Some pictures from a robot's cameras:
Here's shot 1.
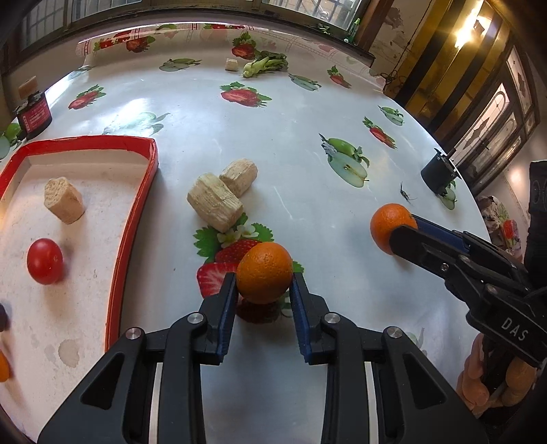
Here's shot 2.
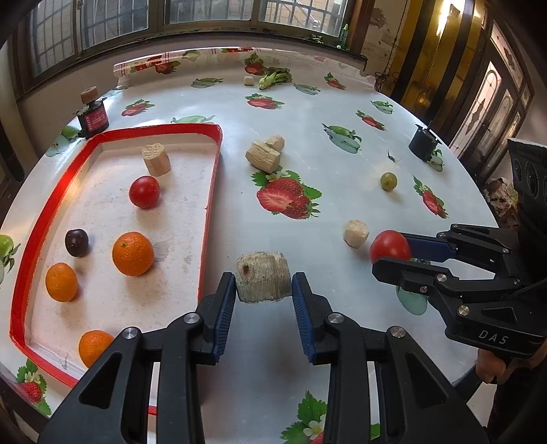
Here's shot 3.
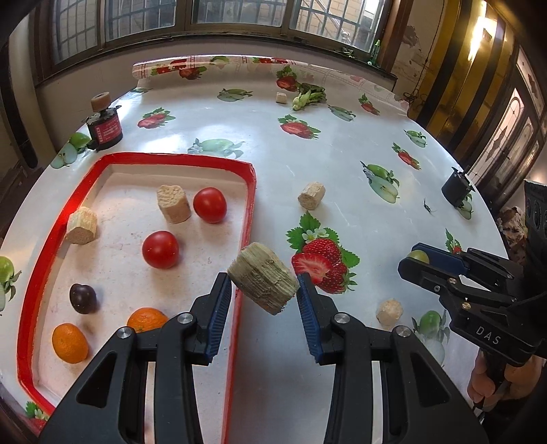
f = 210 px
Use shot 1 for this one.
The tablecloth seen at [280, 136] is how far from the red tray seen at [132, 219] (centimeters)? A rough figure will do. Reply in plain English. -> The red tray seen at [132, 219] and the tablecloth seen at [280, 136] are 19 cm apart.
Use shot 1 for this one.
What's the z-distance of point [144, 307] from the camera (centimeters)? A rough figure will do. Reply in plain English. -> In camera coordinates, point [144, 307] has a depth of 11 cm.
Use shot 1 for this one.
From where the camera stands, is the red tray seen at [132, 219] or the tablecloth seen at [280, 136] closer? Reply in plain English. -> Weighing the red tray seen at [132, 219] against the tablecloth seen at [280, 136] for camera distance, the nearer is the red tray.
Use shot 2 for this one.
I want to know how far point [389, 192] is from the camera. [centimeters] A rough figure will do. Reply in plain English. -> Relative to the camera, point [389, 192] sits at a depth of 26 cm.
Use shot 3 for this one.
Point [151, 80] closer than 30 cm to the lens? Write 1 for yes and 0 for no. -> 0
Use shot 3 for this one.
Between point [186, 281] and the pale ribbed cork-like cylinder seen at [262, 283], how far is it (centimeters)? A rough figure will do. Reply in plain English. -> As the crow flies, the pale ribbed cork-like cylinder seen at [262, 283] to point [186, 281] is 9 cm.
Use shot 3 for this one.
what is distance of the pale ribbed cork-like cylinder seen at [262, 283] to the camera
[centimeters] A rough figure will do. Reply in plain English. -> Measured from the camera, the pale ribbed cork-like cylinder seen at [262, 283] is 11 cm away.
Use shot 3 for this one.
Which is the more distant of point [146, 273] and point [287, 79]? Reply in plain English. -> Of point [146, 273] and point [287, 79], the camera is farther from point [287, 79].
